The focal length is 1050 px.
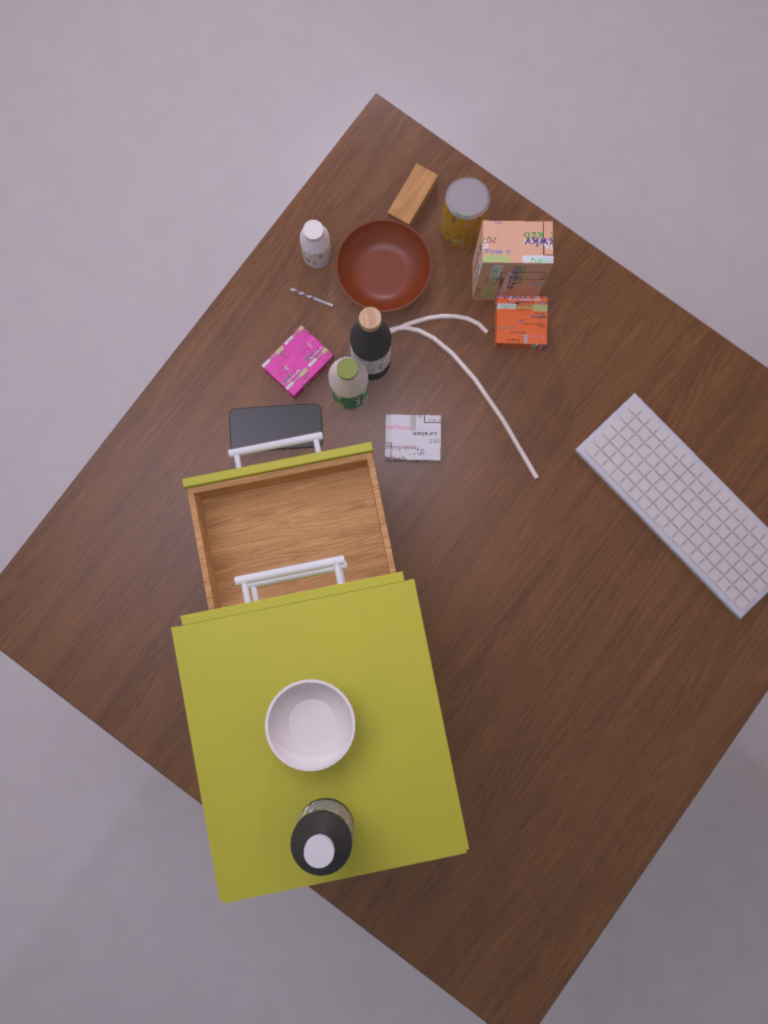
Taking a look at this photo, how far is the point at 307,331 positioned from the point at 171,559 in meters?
0.409

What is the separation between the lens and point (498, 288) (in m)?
1.610

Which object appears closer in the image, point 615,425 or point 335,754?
point 335,754

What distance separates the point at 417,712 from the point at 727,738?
2.054 feet

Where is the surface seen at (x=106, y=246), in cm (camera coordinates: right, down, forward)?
(-62.2, -59.5, 236.1)

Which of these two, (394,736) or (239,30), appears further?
(239,30)

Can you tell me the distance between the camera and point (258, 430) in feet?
5.355

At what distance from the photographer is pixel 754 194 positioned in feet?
7.819

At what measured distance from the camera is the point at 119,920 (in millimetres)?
2192

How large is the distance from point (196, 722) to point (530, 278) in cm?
81.3

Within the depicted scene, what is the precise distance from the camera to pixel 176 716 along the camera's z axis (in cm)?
158.9

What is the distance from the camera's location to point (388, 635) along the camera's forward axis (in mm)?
1214

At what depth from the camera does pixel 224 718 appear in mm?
1202

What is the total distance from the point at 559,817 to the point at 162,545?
72.7 cm

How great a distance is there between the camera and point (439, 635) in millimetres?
1605

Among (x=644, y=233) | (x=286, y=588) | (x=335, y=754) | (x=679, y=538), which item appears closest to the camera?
(x=335, y=754)

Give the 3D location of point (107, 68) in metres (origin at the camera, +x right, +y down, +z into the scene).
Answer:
(-0.632, -1.014, 2.409)

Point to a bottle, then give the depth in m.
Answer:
(371, 343), 1.483 m
